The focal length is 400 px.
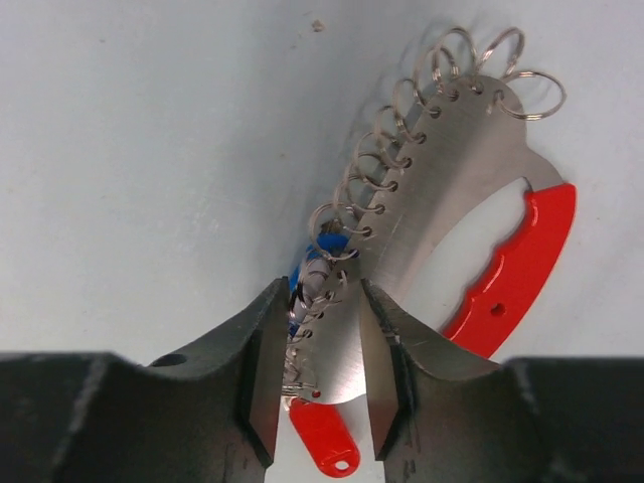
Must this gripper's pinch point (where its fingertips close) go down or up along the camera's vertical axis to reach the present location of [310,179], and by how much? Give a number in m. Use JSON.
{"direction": "up", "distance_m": 0.042}

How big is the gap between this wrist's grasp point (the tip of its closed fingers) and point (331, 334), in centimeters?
2.7

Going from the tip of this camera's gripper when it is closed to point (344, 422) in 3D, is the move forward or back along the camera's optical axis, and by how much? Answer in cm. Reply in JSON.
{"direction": "forward", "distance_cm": 4.1}

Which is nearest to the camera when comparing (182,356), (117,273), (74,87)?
(182,356)

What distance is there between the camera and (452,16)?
0.452ft

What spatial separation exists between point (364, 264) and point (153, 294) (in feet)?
0.291

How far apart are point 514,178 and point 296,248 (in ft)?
0.303

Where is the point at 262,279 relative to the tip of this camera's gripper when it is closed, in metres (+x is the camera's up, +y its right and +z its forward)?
(0.002, -0.026, 0.015)

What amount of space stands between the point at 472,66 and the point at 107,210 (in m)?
0.148

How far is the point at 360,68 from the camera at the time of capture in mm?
141

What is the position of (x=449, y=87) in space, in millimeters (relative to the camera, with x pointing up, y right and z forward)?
(58, 45, 145)

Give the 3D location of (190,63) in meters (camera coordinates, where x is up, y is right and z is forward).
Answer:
(0.063, -0.048, 0.137)

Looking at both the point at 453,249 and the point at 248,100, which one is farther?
the point at 453,249

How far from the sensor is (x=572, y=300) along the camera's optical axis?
0.581 feet

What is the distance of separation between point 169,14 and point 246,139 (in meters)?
0.048

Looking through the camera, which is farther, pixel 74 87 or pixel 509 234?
pixel 509 234

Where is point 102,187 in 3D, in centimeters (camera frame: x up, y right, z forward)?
(2.1, -8.5, 14.8)

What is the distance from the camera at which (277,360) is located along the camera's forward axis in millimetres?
84

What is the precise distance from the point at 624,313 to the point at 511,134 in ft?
0.343

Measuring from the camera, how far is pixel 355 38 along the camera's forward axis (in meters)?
0.138

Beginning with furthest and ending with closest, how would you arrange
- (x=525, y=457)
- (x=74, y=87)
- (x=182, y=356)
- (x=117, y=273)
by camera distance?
(x=117, y=273)
(x=74, y=87)
(x=182, y=356)
(x=525, y=457)

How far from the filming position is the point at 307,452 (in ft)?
0.645

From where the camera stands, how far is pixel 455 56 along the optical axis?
5.59 inches

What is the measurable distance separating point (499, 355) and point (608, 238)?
7.0 cm

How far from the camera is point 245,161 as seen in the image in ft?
0.488

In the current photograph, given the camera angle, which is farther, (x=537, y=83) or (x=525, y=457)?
(x=537, y=83)

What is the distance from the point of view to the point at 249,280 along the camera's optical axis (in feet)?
0.538
